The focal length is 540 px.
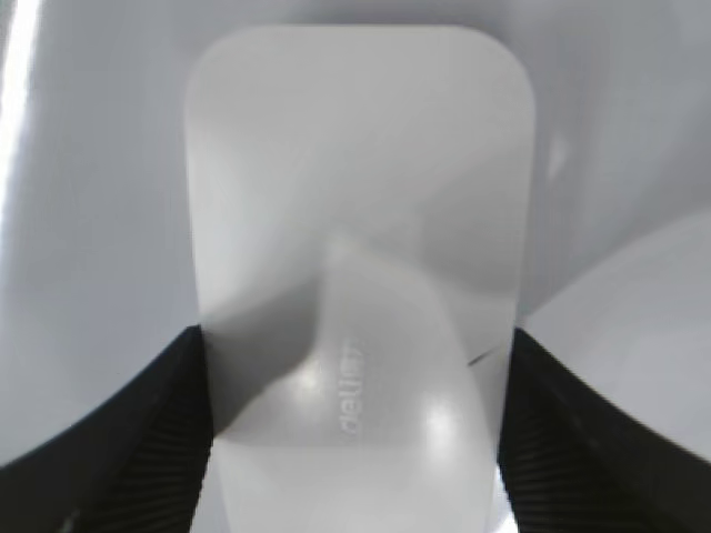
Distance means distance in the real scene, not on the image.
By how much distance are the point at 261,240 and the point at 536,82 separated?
7.0 cm

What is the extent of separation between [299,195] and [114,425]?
47 millimetres

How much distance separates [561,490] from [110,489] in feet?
0.211

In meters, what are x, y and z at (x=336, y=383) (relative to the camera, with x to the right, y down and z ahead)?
(-0.004, 0.027, 0.107)

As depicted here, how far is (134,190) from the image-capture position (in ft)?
0.457

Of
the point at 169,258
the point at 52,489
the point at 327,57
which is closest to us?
the point at 52,489

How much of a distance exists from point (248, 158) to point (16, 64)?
0.238 feet

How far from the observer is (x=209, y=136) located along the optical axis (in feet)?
0.315

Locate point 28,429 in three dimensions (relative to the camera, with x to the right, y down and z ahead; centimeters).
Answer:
(-10.7, 5.9, 17.8)

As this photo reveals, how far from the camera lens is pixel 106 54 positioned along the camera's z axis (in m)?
0.125

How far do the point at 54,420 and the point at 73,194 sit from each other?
0.081 metres

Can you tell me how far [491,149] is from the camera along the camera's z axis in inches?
3.70

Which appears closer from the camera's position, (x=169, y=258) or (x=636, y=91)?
(x=636, y=91)

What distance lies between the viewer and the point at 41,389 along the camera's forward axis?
0.170 m

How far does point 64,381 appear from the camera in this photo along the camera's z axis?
6.61 inches

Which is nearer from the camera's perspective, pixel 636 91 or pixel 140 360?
pixel 636 91

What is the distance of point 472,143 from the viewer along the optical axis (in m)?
0.094

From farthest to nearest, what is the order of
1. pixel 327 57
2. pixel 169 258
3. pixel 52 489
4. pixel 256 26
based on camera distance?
pixel 169 258
pixel 256 26
pixel 327 57
pixel 52 489

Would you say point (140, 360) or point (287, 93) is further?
point (140, 360)

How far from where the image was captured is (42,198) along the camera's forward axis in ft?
0.466

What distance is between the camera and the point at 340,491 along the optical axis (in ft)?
0.378

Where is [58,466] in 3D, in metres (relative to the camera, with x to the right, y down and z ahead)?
(-0.038, 0.028, 0.070)

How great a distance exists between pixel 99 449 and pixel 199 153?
5.0cm
